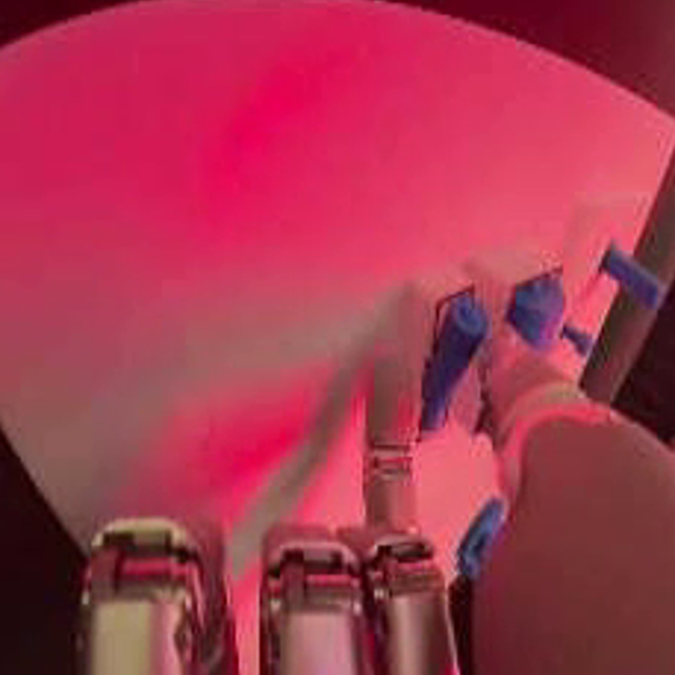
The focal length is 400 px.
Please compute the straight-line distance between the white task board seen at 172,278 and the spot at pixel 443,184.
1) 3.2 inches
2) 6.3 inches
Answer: 1
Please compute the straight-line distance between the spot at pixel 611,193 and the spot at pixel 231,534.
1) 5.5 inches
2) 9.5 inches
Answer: 2
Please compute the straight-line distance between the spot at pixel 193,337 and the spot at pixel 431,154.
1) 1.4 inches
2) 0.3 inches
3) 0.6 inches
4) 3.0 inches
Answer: 4
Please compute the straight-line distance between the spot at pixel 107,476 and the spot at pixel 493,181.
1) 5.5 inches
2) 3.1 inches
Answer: 1
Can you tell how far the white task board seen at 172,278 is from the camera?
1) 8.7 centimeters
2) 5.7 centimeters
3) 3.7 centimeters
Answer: 1
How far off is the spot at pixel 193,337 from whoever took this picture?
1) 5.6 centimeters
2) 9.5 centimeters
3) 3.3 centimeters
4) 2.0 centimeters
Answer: 2
